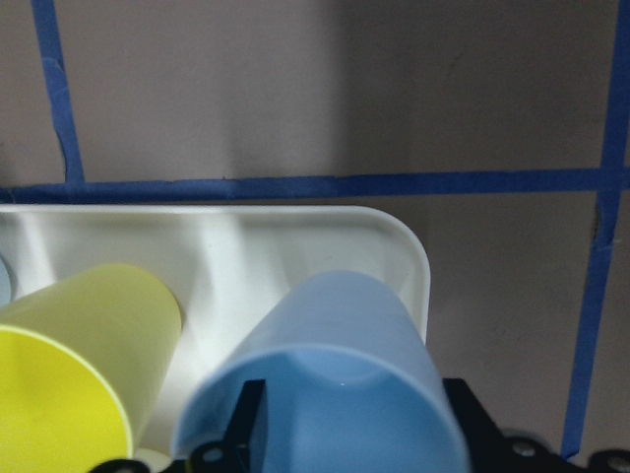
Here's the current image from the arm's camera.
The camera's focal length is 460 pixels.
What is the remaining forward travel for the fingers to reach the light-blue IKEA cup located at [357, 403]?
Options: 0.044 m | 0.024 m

0.024 m

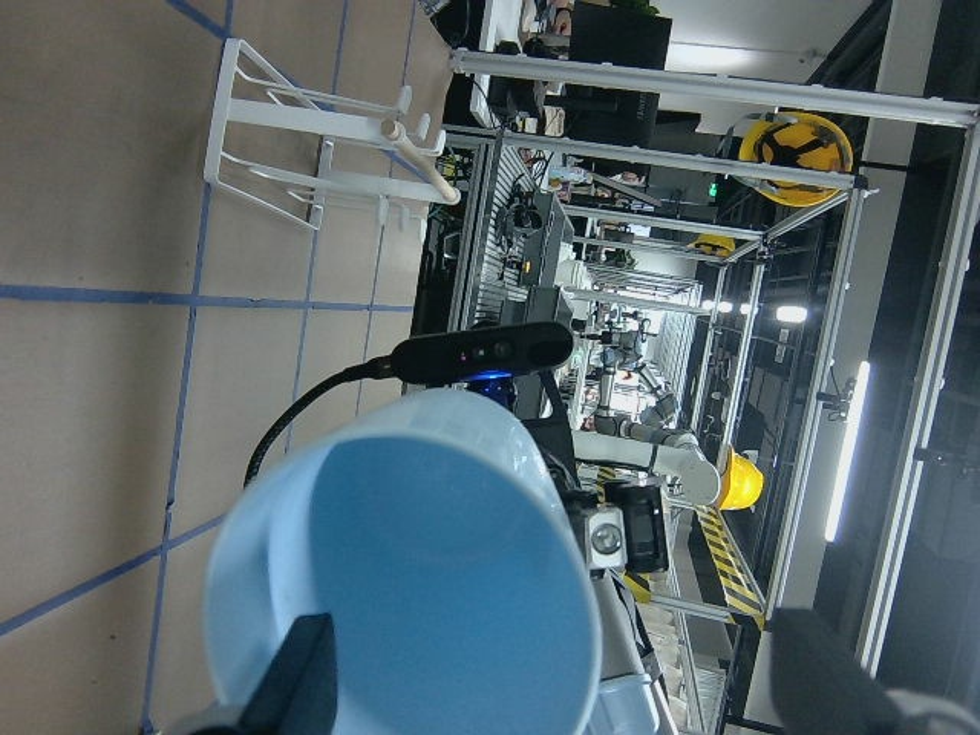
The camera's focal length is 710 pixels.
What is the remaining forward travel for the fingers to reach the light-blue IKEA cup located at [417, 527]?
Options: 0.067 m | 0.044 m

0.044 m

